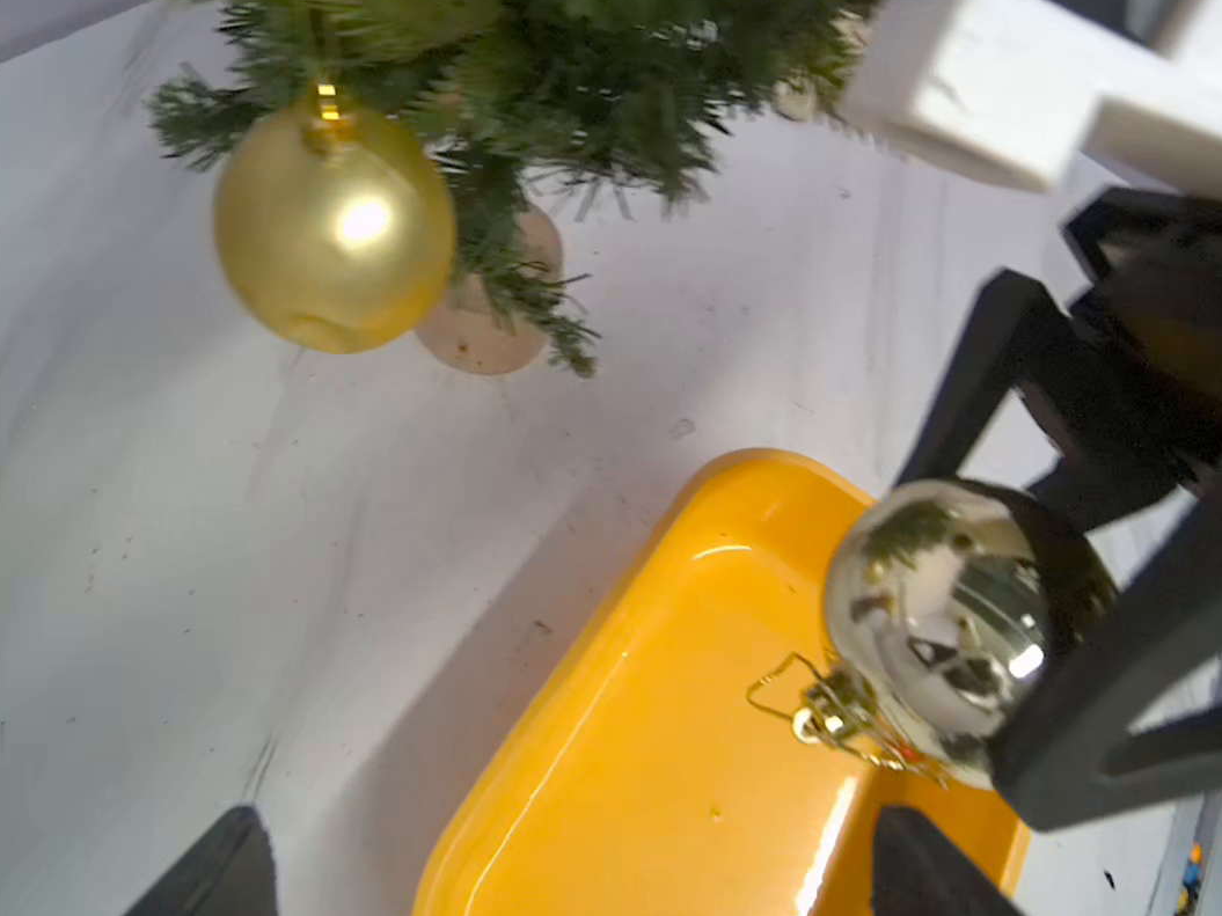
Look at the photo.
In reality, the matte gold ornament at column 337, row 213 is 5.4 centimeters wide.
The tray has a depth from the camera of 31.1 centimeters.
